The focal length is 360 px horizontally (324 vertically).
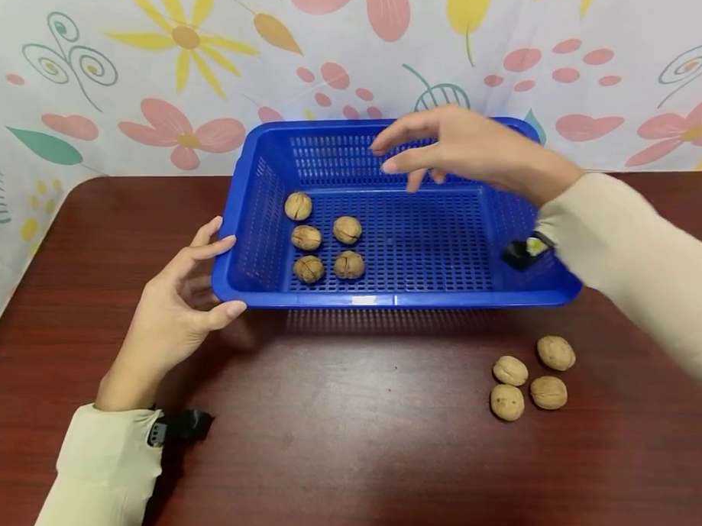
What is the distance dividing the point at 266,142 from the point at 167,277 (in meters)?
0.222

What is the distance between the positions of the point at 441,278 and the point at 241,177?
268 millimetres

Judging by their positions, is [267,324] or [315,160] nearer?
[267,324]

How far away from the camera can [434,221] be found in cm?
48.4

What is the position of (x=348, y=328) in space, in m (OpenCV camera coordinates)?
(-0.002, 0.086, 0.429)

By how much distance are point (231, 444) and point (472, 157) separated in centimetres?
38.3

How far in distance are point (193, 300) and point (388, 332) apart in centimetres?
21.7

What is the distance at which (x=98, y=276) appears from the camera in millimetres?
504

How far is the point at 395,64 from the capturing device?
1.230ft

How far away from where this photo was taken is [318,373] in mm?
404

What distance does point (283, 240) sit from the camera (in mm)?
477

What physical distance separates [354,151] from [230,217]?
19.8cm

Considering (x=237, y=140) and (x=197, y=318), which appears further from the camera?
(x=237, y=140)

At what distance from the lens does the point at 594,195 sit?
25.5cm

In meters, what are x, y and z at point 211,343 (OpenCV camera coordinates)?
(-0.163, 0.106, 0.435)

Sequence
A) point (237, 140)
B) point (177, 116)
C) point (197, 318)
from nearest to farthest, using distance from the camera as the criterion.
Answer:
1. point (197, 318)
2. point (177, 116)
3. point (237, 140)

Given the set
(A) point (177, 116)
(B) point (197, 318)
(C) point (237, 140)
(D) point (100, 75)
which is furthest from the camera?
(C) point (237, 140)

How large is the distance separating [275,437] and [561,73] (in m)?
0.506

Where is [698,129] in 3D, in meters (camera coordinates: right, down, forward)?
(0.419, -0.179, 0.416)

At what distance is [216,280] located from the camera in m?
0.349

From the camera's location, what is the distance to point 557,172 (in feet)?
0.878

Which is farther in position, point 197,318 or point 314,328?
point 314,328

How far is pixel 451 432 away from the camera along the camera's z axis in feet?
1.182
